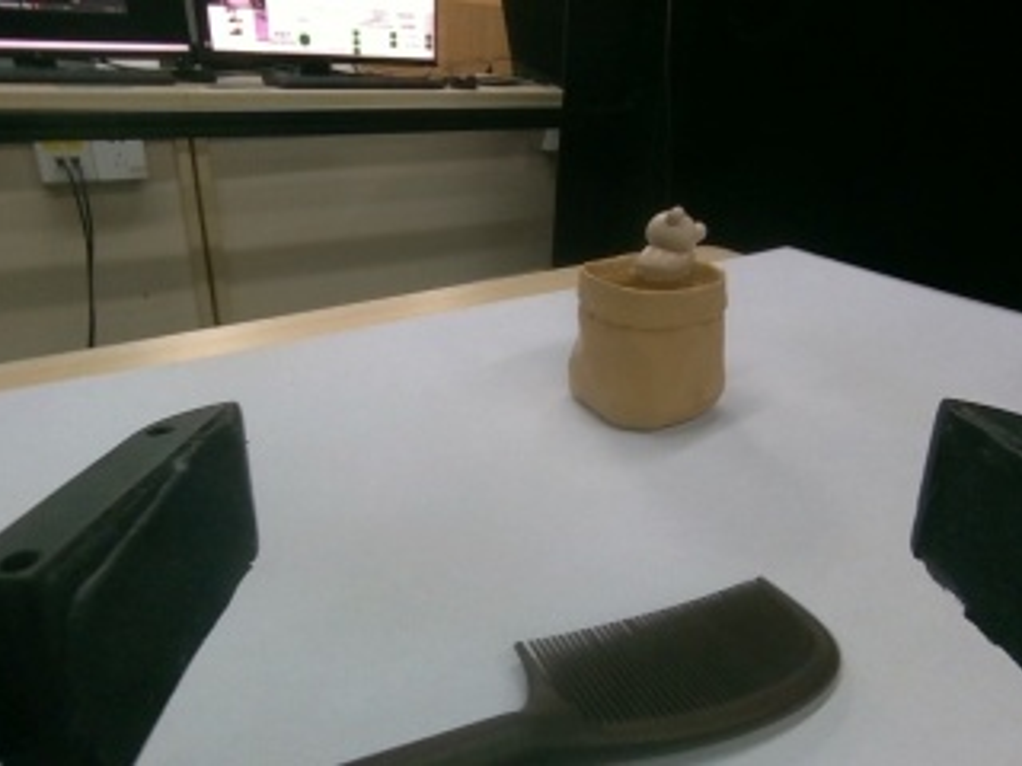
How wide does the hand have to open to take the tan cup @ (643, 368)?
=> ~75 millimetres
